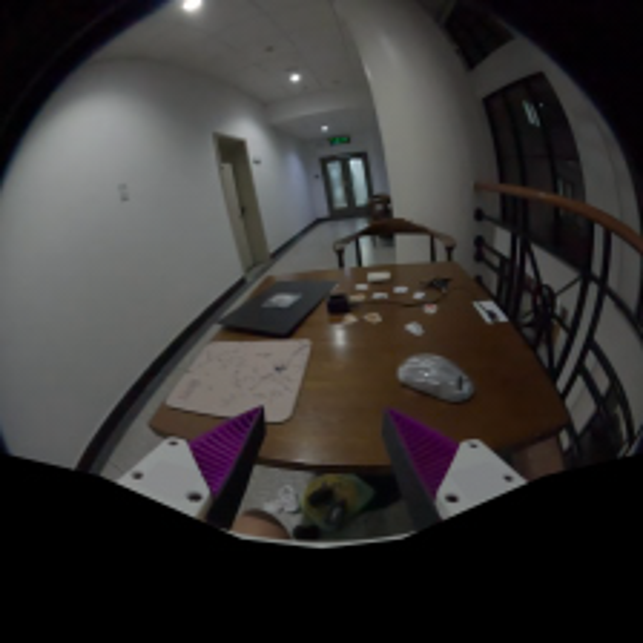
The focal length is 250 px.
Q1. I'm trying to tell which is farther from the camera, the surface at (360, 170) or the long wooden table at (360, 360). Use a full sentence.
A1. Of the surface at (360, 170) and the long wooden table at (360, 360), the one farther from the camera is the surface at (360, 170).

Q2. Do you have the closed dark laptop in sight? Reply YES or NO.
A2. YES

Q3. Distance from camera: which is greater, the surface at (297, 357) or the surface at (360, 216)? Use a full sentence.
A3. Of the two, the surface at (297, 357) and the surface at (360, 216), the farther is the surface at (360, 216).

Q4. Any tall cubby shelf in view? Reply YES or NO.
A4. NO

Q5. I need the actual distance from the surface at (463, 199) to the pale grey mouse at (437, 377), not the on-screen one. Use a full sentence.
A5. From the surface at (463, 199) to the pale grey mouse at (437, 377) it is 149.8 centimetres.

